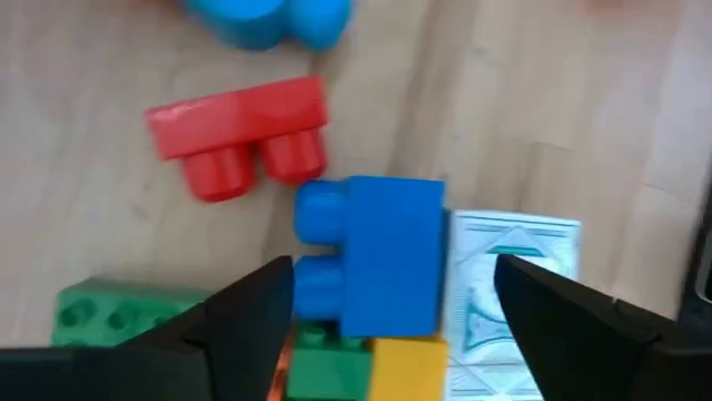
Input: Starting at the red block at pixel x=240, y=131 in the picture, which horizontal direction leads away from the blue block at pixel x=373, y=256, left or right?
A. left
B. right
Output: A.
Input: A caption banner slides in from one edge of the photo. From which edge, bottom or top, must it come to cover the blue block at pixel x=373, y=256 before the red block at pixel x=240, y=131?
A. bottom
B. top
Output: A.
